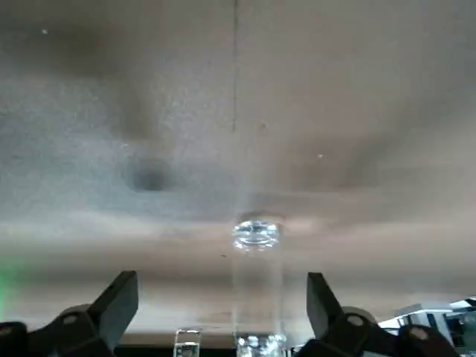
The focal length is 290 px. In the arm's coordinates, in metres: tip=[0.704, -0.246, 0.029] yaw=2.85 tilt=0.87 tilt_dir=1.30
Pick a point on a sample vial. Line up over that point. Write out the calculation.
Sample vial: at (256, 285)
Where the gripper would land: (224, 227)
Offset right in the image ≈ 0.018 m
Offset up in the image ≈ -0.030 m
Image right, in the arm's axes = (cos(yaw), sin(yaw)) = (cos(2.85), sin(2.85)) = (-0.958, 0.287)
Image up, in the arm's axes = (-sin(yaw), cos(yaw)) = (-0.287, -0.958)
Move = offset right * image right + offset up * image up = 0.018 * (-0.958, 0.287) + (-0.030) * (-0.287, -0.958) = (-0.009, 0.034) m
Goal = tip + move = (0.704, -0.246) + (-0.009, 0.034) = (0.695, -0.212) m
Distance to move = sqrt((-0.009)^2 + 0.034^2) = 0.035 m
Lined up to begin with (within 0.02 m)? 0.035 >= 0.02, so no
